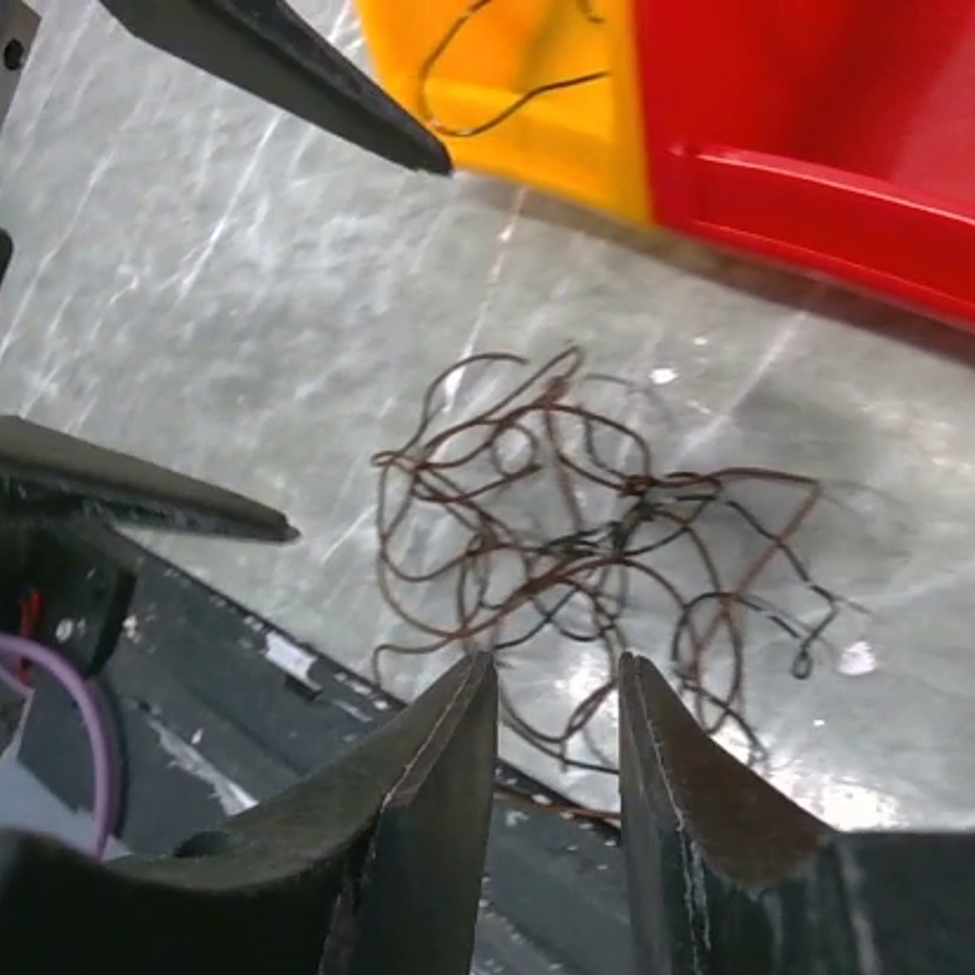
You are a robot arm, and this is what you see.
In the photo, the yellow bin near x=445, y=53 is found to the left of the gripper.
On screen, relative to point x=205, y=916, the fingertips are higher.
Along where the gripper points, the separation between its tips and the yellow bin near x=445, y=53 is 9.9 in.
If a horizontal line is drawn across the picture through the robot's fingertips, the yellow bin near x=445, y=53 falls above it.
